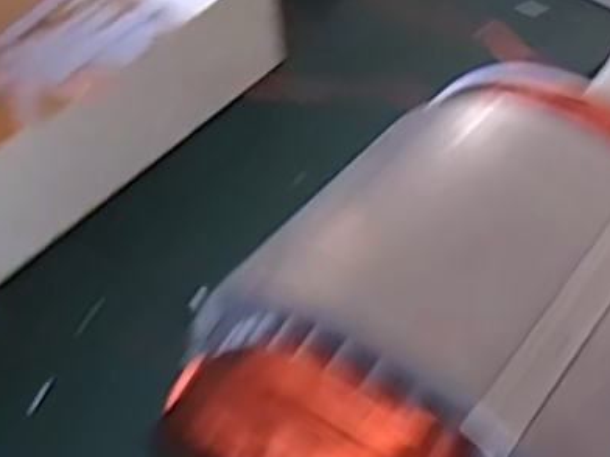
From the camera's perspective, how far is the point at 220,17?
54.8 cm

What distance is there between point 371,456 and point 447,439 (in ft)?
0.062

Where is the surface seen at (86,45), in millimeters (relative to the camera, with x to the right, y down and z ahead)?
(-151, -127, 609)

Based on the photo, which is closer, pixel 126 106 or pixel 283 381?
pixel 283 381

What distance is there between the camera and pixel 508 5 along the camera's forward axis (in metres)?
0.639

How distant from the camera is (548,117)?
10.32 inches

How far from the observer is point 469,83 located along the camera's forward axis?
30.7 cm

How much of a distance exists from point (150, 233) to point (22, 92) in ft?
0.489

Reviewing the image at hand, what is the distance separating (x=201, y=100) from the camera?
1.787 feet

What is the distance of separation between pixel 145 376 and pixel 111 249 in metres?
0.074

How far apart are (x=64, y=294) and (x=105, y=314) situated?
2.4cm

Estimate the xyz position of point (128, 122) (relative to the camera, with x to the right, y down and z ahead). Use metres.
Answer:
(-0.101, -0.061, 0.504)

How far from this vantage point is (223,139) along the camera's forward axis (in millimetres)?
537

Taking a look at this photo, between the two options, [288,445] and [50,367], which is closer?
[288,445]

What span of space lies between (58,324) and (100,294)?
0.027 metres

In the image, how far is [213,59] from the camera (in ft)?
1.825

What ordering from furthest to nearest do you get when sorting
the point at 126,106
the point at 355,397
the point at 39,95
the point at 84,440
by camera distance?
the point at 39,95 → the point at 126,106 → the point at 84,440 → the point at 355,397

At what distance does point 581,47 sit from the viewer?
61.3 centimetres

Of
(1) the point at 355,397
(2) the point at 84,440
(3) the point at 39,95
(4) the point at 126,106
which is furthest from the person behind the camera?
(3) the point at 39,95

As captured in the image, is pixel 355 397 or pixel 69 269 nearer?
pixel 355 397

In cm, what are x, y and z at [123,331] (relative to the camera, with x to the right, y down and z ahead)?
(-9.8, 5.6, 48.6)

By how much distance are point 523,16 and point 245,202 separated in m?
0.267

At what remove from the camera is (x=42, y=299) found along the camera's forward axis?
48.2cm
